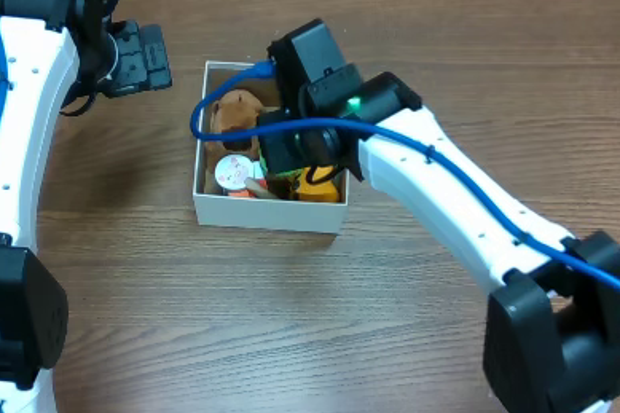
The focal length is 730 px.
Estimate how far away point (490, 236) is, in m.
0.500
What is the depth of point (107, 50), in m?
0.680
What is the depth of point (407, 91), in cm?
60.3
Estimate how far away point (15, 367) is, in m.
0.525
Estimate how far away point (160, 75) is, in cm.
75.1
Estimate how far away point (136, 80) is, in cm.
73.1
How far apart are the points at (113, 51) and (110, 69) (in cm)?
1.7
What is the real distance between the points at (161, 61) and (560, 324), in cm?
46.1
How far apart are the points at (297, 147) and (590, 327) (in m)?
0.344
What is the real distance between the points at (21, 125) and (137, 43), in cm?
25.5
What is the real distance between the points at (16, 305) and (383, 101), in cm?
32.8
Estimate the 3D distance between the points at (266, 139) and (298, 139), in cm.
4.9
